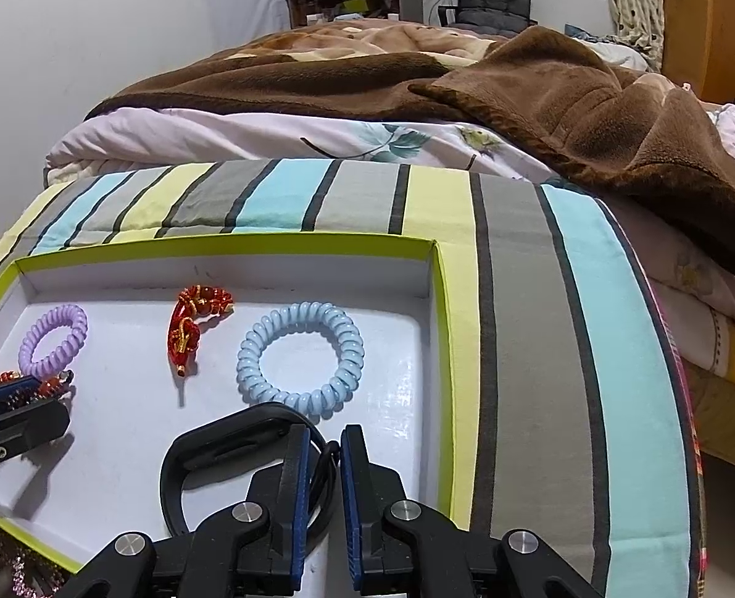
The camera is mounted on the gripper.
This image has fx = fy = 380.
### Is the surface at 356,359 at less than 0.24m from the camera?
Yes.

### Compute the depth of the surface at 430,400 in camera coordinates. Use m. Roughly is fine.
It's roughly 0.14m from the lens.

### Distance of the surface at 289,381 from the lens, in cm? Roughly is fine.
Looks like 15cm.

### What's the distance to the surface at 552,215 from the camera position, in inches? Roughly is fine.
Roughly 9in.

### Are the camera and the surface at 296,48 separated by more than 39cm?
Yes.

